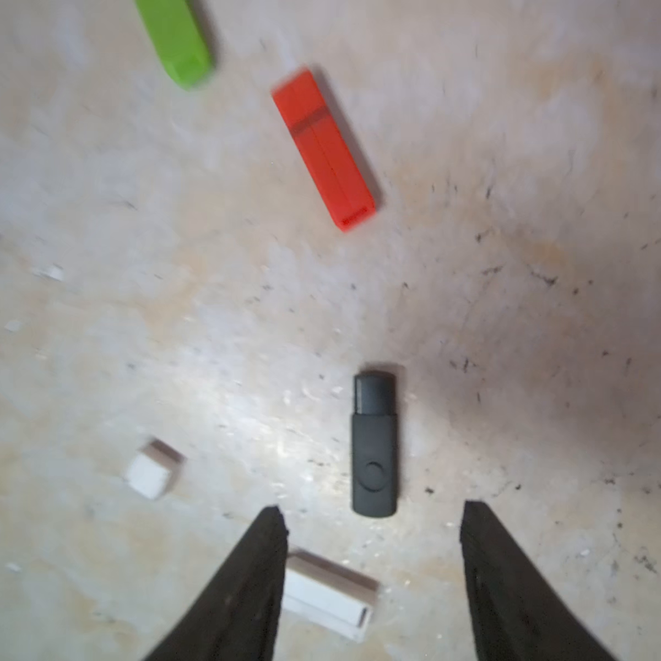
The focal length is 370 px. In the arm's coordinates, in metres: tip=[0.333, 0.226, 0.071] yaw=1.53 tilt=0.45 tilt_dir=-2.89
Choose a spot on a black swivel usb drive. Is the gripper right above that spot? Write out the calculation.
Black swivel usb drive: at (375, 444)
Where the gripper would land: (388, 458)
Gap right in the picture ≈ -0.005 m
Gap up in the picture ≈ 0.005 m
Picture right, in the arm's axes = (cos(yaw), sin(yaw)) = (cos(1.53), sin(1.53)) = (0.041, 0.999)
Picture up, in the arm's axes = (-sin(yaw), cos(yaw)) = (-0.999, 0.041)
Move = gap right × picture right + gap up × picture up = -0.005 × (0.041, 0.999) + 0.005 × (-0.999, 0.041) = (-0.005, -0.005) m
Goal = tip + move = (0.333, 0.226) + (-0.005, -0.005) = (0.328, 0.221) m
Length of the move = √((-0.005)² + (-0.005)²) = 0.007 m
Lined up (within 0.02 m)? 0.007 < 0.02, so yes
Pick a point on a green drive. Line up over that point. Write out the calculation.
Green drive: at (174, 39)
Where the gripper would land: (388, 458)
Gap right in the picture ≈ -0.084 m
Gap up in the picture ≈ 0.151 m
Picture right, in the arm's axes = (cos(yaw), sin(yaw)) = (cos(1.53), sin(1.53)) = (0.041, 0.999)
Picture up, in the arm's axes = (-sin(yaw), cos(yaw)) = (-0.999, 0.041)
Move = gap right × picture right + gap up × picture up = -0.084 × (0.041, 0.999) + 0.151 × (-0.999, 0.041) = (-0.154, -0.078) m
Goal = tip + move = (0.333, 0.226) + (-0.154, -0.078) = (0.179, 0.148) m
Length of the move = √((-0.154)² + (-0.078)²) = 0.173 m
Lined up already (within 0.02 m)? 0.173 ≥ 0.02, so no
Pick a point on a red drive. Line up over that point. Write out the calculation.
Red drive: at (323, 150)
Where the gripper would land: (388, 458)
Gap right in the picture ≈ -0.026 m
Gap up in the picture ≈ 0.110 m
Picture right, in the arm's axes = (cos(yaw), sin(yaw)) = (cos(1.53), sin(1.53)) = (0.041, 0.999)
Picture up, in the arm's axes = (-sin(yaw), cos(yaw)) = (-0.999, 0.041)
Move = gap right × picture right + gap up × picture up = -0.026 × (0.041, 0.999) + 0.110 × (-0.999, 0.041) = (-0.111, -0.021) m
Goal = tip + move = (0.333, 0.226) + (-0.111, -0.021) = (0.222, 0.205) m
Length of the move = √((-0.111)² + (-0.021)²) = 0.113 m
Lined up already (within 0.02 m)? 0.113 ≥ 0.02, so no
